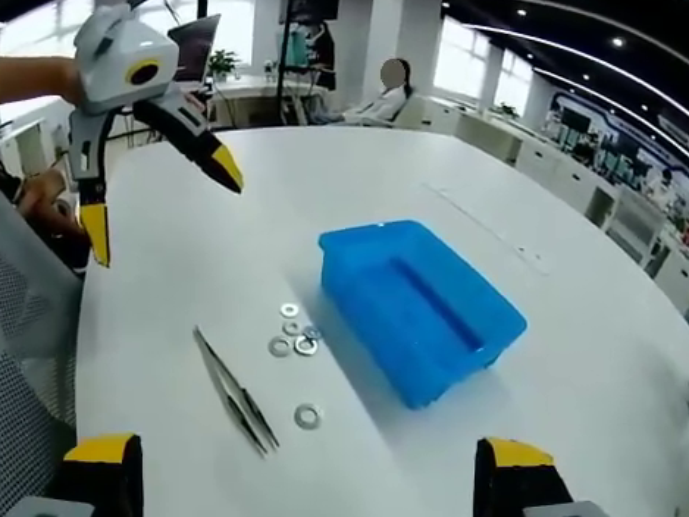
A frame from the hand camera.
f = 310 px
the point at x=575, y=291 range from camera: 0.392 m.
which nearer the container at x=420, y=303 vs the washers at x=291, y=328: The washers.
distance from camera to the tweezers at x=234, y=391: 0.196 m.
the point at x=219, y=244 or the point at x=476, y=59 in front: The point at x=219, y=244.
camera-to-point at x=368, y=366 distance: 0.234 m.
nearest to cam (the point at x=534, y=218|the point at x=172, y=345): The point at x=172, y=345.
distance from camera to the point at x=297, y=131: 0.807 m.
